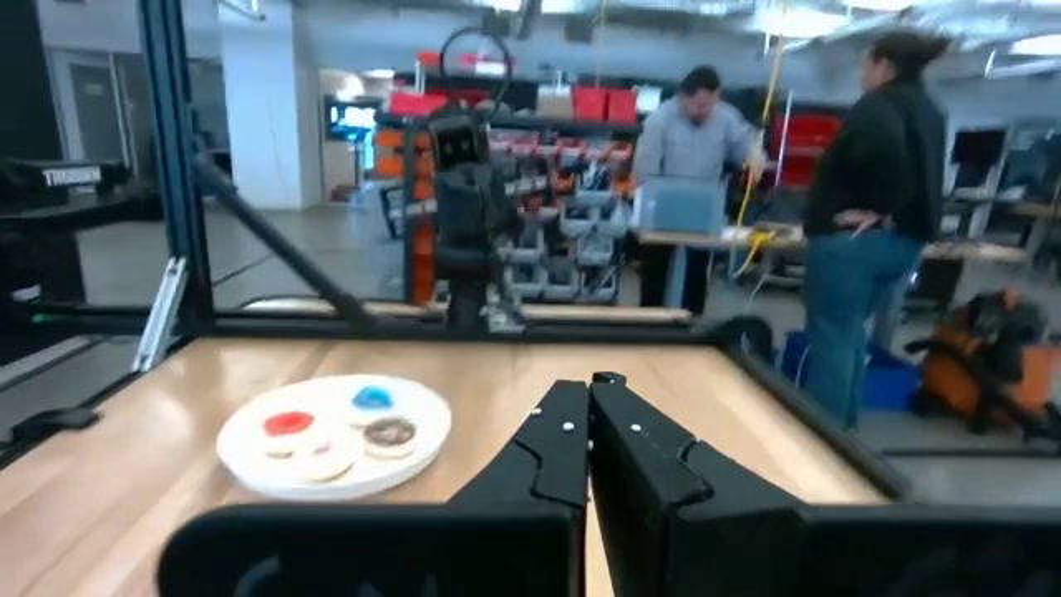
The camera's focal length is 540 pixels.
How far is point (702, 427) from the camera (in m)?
0.543
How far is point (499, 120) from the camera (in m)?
2.171
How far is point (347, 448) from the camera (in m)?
0.453
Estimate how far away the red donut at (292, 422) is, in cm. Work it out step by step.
True size ≈ 3.8 cm
Edge pixels: (264, 423), (310, 423)
Size in the image = 310 − 264 = 46 px
Distance from the camera = focal length × true size / size in the image = 540 × 3.8 / 46 = 44.6 cm
